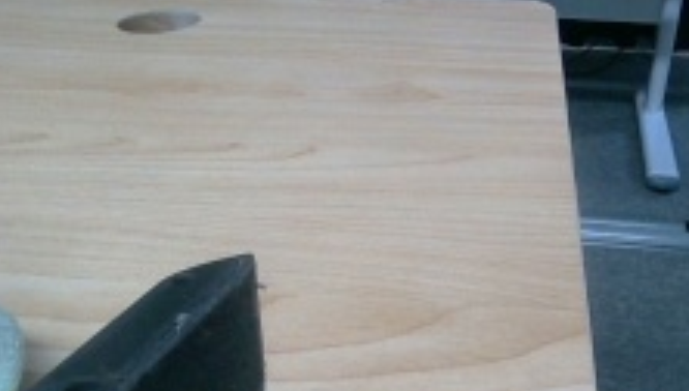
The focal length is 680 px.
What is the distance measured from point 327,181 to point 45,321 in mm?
109

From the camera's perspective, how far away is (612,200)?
1274 mm

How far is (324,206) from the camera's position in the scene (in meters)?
0.254

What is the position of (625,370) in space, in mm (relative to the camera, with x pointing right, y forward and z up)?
(411, 922, -257)

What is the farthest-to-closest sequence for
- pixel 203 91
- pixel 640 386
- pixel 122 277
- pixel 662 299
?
pixel 662 299 > pixel 640 386 > pixel 203 91 > pixel 122 277

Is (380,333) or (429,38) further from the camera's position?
(429,38)

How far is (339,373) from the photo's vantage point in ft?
0.586

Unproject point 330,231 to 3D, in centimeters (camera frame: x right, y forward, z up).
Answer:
(-0.4, 23.9, -1.3)

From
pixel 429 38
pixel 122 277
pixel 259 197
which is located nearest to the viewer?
pixel 122 277

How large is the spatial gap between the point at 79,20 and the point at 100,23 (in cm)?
1.6

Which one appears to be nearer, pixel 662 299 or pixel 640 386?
pixel 640 386

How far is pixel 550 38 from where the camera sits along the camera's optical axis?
16.35 inches

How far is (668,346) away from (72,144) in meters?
0.917

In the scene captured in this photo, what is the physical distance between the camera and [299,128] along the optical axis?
12.38 inches

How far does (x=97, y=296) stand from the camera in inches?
8.53

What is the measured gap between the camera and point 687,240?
1.169 m

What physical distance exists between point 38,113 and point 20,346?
19.5cm

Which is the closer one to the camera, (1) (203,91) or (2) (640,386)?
(1) (203,91)

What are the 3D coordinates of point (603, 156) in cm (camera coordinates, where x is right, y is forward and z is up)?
(56.9, 142.9, 8.9)

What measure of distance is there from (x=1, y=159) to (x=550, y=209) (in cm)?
22.2

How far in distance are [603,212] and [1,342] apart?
121.4 cm

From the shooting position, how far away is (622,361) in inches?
36.99

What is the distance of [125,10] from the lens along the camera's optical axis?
49.4cm
